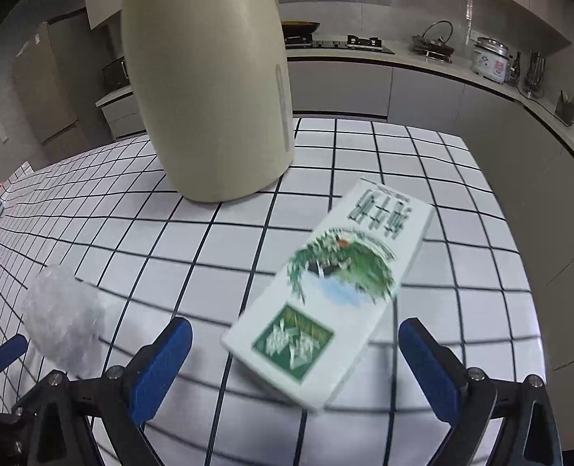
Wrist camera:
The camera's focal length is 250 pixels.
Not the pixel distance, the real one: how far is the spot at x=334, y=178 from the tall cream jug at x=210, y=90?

Around 5.0 inches

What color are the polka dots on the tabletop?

No dots; it has a grid of dark lines.

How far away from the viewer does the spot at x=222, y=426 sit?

Around 3.8 inches

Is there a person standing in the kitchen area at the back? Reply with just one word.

No

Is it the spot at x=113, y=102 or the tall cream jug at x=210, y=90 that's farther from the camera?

The spot at x=113, y=102

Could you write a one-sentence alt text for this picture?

A robot gripper reaches toward a white box with green artwork on a grid-patterned table in a kitchen.

